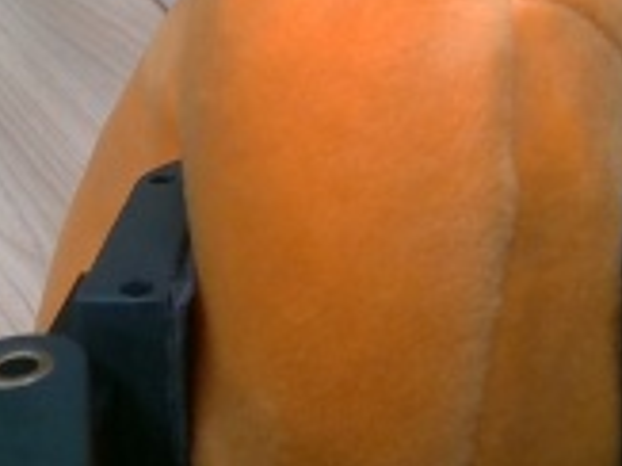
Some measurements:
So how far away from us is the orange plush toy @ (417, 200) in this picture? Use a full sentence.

From where the picture was taken, the orange plush toy @ (417, 200) is about 0.068 m away.

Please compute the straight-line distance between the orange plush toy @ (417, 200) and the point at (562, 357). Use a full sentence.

The point at (562, 357) lies at a distance from the orange plush toy @ (417, 200) of about 0.020 m.

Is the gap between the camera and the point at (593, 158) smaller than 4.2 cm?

no

